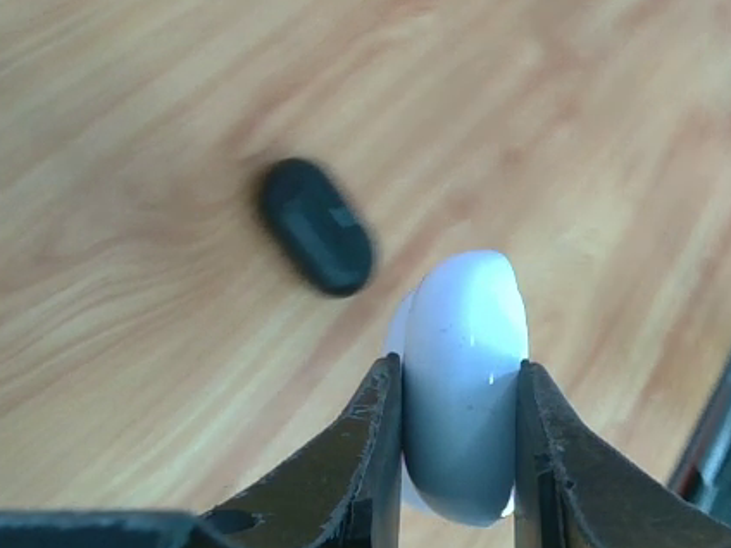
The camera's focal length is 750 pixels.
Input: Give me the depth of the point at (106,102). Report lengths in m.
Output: Its depth is about 0.298 m.
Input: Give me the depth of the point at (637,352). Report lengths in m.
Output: Its depth is about 0.484 m.
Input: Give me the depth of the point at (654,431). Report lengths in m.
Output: Its depth is about 0.494 m.
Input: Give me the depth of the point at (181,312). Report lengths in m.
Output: Its depth is about 0.311 m.
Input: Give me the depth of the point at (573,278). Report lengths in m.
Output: Its depth is about 0.450 m.
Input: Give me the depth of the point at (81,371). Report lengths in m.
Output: Its depth is about 0.289 m.
